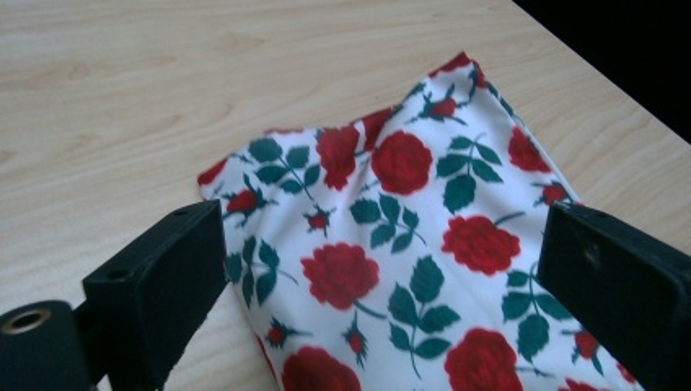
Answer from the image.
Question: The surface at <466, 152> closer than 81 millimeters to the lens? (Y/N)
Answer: N

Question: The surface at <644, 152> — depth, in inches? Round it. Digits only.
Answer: 11

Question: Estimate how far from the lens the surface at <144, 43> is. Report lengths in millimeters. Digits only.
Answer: 247

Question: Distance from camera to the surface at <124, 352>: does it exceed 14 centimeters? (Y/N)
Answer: N

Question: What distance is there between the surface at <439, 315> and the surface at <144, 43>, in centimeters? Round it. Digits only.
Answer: 26

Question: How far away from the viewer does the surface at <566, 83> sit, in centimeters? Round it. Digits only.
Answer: 32

